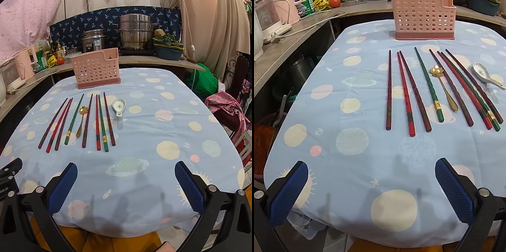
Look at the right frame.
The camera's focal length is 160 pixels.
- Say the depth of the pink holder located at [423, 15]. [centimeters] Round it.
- ~34 centimeters.
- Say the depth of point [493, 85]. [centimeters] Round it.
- ~26 centimeters.
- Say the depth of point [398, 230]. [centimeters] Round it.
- ~15 centimeters.
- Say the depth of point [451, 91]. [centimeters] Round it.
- ~26 centimeters.
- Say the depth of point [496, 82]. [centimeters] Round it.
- ~24 centimeters.
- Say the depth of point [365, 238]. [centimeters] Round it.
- ~15 centimeters.
